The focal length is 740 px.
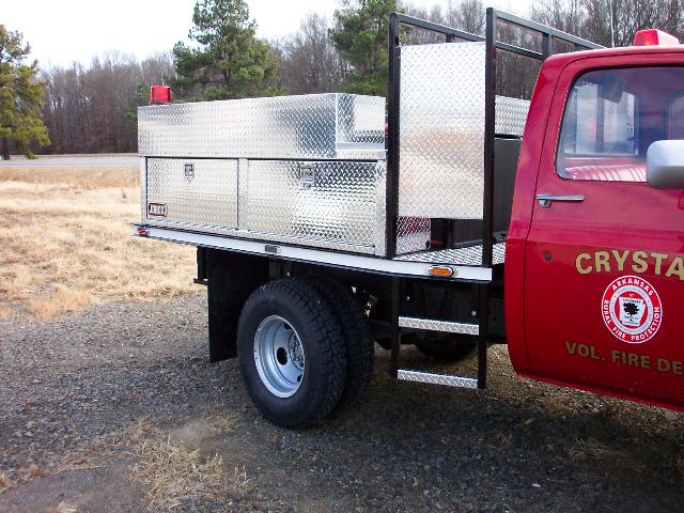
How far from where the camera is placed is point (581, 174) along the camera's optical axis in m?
3.26

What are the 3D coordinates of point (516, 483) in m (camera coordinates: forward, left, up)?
(3.77, -0.89, -1.15)

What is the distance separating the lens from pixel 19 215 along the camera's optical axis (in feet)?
52.6

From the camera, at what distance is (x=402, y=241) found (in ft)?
13.0

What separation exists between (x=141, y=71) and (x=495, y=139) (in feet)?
246

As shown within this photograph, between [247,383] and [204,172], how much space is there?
1393mm

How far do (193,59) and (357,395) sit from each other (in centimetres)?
2984

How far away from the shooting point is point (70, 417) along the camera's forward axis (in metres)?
4.72

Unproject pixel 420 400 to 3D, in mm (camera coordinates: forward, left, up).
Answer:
(4977, -527, -964)

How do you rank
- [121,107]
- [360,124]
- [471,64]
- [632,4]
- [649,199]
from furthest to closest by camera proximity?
1. [121,107]
2. [632,4]
3. [360,124]
4. [471,64]
5. [649,199]

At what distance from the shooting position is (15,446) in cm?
428

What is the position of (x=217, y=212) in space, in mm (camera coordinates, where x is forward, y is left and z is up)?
(4789, 803, 286)

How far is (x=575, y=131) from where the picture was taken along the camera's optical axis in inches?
131

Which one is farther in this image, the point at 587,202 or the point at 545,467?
the point at 545,467

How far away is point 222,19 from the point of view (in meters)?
33.2

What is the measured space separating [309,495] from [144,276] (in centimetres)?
627

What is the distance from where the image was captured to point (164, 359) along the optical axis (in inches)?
236

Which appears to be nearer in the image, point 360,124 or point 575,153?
point 575,153

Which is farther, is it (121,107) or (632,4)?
(121,107)

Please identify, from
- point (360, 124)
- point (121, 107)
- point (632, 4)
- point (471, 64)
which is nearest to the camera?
point (471, 64)

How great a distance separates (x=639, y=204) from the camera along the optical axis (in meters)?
3.01

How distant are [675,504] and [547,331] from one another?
108 cm

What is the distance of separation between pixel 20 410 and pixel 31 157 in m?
45.4
